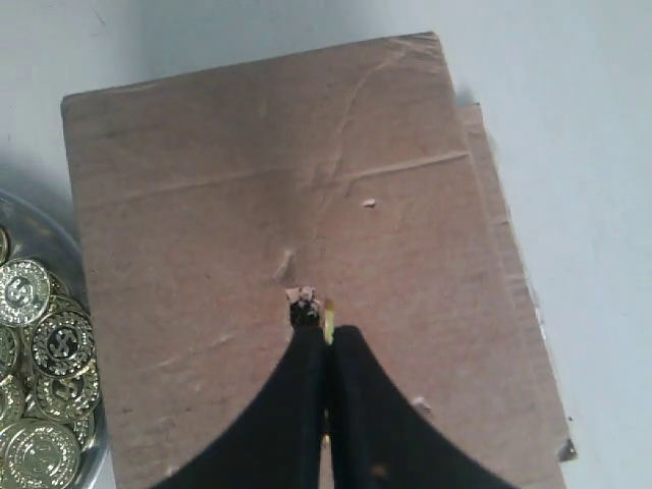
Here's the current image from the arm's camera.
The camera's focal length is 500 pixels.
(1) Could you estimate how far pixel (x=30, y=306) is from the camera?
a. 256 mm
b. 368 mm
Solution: a. 256 mm
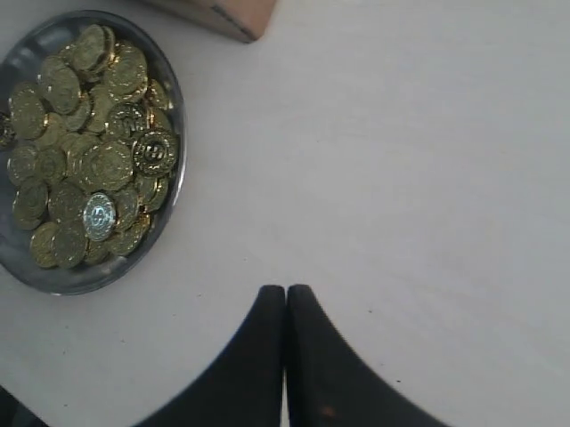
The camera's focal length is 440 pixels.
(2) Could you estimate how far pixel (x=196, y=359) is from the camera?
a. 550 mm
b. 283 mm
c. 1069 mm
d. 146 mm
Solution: b. 283 mm
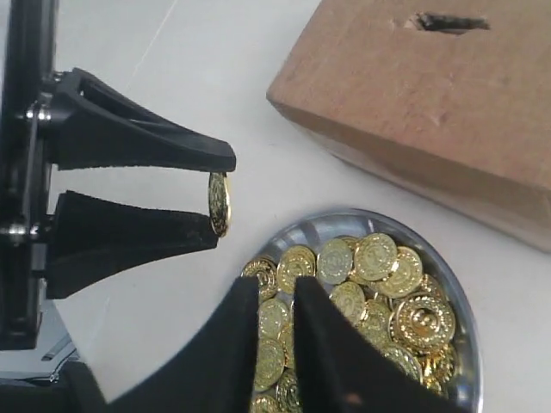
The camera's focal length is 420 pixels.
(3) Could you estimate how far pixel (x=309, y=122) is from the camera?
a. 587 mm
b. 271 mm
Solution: b. 271 mm
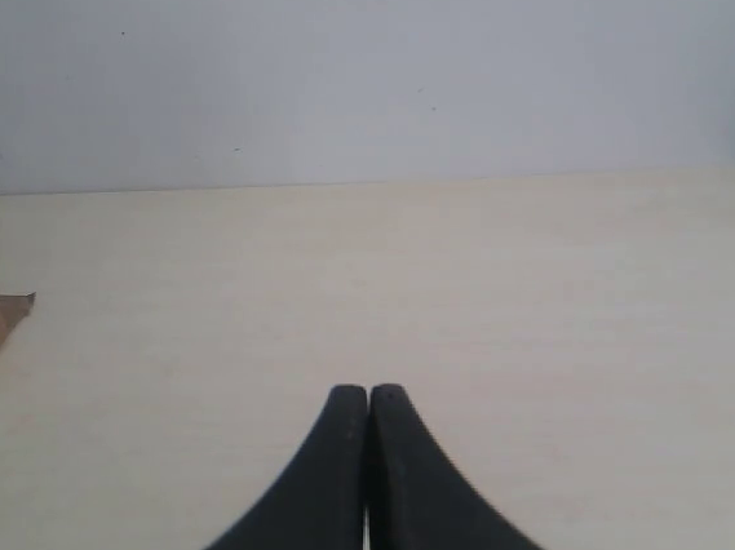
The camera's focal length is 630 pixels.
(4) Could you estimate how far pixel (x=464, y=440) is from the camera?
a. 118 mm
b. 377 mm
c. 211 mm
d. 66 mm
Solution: b. 377 mm
